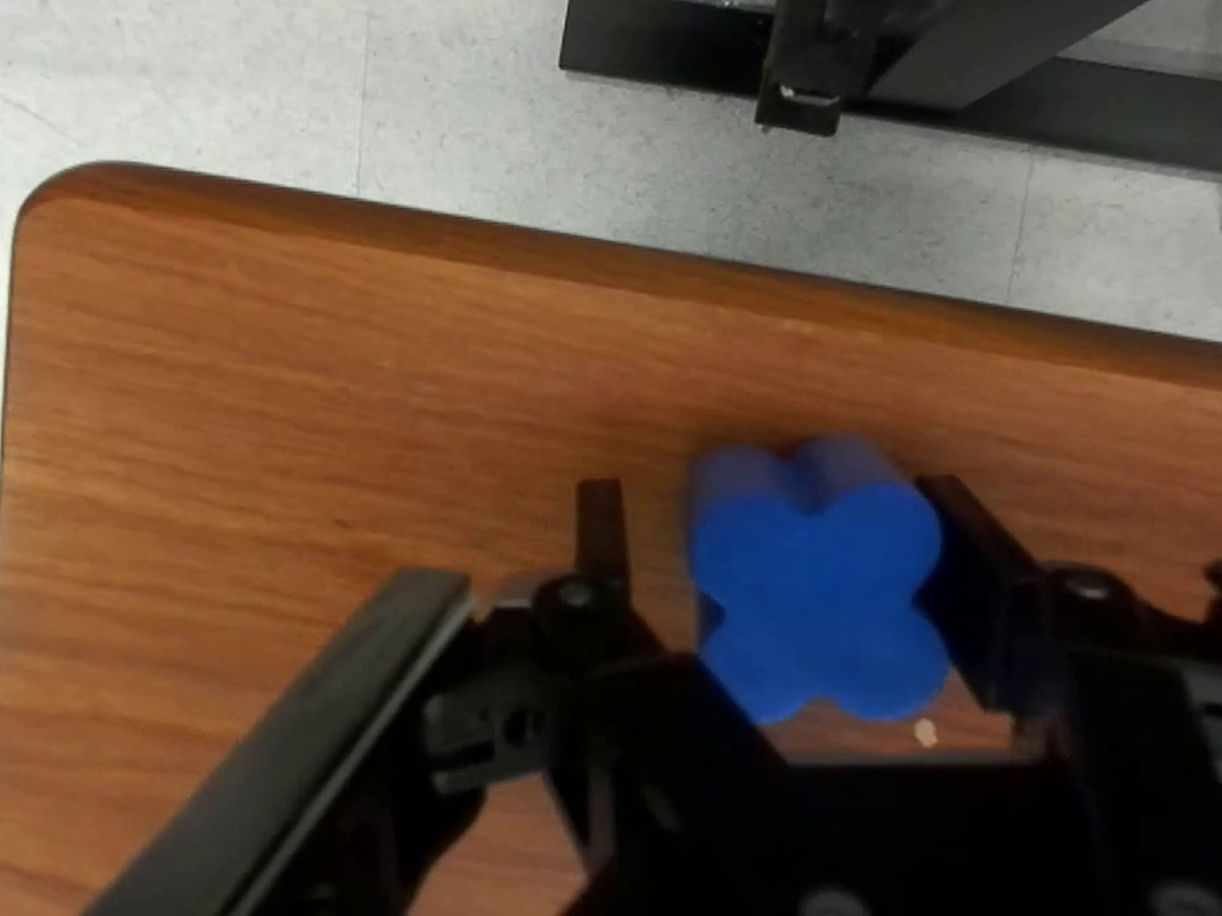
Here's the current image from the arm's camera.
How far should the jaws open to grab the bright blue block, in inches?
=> 1.4 in.
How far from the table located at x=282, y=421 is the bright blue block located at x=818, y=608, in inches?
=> 4.2 in.
